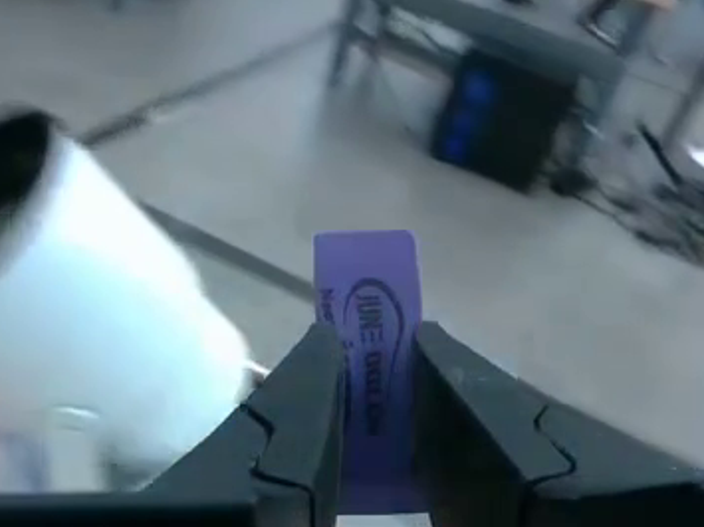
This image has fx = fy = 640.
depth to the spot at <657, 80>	3.60 m.
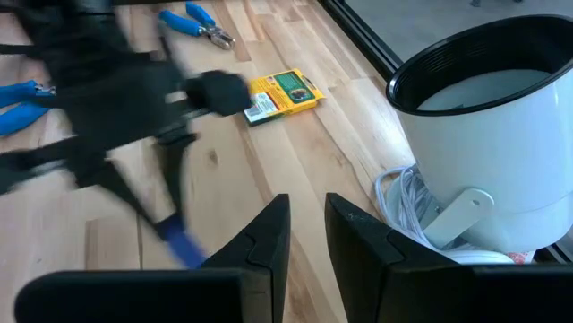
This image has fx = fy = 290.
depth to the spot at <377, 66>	0.46 m.
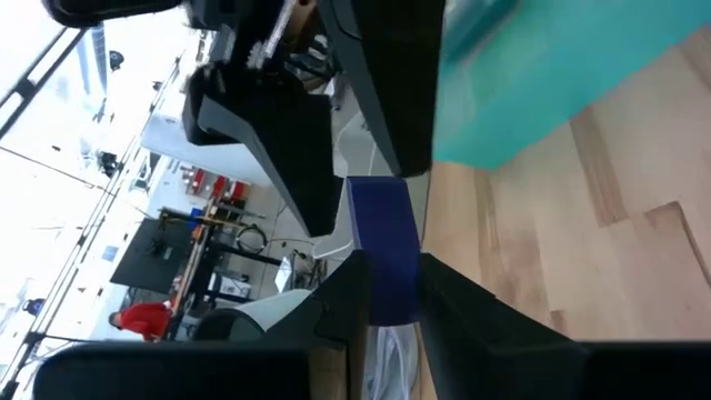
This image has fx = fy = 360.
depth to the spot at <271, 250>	3.46 m.
